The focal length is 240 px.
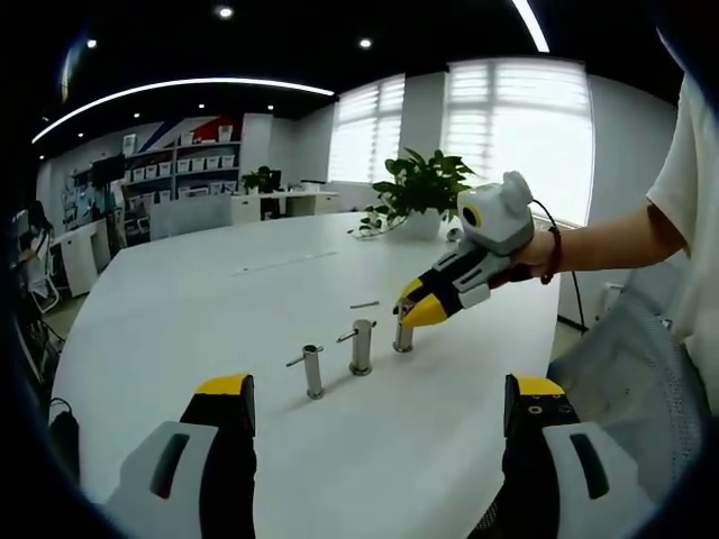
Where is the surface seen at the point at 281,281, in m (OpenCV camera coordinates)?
(-0.193, 0.016, 0.458)

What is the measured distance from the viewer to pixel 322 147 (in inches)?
168.37

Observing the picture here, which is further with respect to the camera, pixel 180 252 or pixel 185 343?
pixel 180 252

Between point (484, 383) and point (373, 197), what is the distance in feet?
11.459

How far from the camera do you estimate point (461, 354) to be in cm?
29.6

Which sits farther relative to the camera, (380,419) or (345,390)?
(345,390)

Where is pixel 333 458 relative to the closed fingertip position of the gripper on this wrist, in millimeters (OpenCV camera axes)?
(-39, 96, 36)

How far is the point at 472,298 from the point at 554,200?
7.721ft

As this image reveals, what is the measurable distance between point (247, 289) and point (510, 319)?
0.503 metres

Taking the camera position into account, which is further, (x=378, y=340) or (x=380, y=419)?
(x=378, y=340)

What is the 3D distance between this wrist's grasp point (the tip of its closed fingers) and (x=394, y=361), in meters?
0.173

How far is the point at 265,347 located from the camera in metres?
0.273

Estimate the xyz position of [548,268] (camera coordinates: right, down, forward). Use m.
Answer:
(0.198, -0.005, 0.220)

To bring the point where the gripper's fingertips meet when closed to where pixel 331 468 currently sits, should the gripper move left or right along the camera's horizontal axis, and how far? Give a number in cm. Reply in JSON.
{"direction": "left", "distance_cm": 3.9}

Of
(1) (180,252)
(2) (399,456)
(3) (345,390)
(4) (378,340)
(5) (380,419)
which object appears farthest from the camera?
(1) (180,252)

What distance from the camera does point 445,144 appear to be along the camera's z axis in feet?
8.085

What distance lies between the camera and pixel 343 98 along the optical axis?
365.2cm

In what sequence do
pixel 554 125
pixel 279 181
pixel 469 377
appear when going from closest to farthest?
pixel 469 377, pixel 554 125, pixel 279 181

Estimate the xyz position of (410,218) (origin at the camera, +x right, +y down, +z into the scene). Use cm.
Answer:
(13.0, -20.8, 87.7)

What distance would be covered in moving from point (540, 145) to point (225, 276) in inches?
104.95

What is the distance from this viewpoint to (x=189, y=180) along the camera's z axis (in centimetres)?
355.7

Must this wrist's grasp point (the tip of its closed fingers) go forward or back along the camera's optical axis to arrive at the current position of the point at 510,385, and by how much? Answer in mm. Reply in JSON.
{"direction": "back", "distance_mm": 26}

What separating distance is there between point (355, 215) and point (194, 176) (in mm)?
4645

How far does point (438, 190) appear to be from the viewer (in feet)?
2.686

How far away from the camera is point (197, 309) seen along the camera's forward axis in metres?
0.320

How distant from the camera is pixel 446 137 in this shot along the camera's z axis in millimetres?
2433

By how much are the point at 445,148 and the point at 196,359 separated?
9.718ft
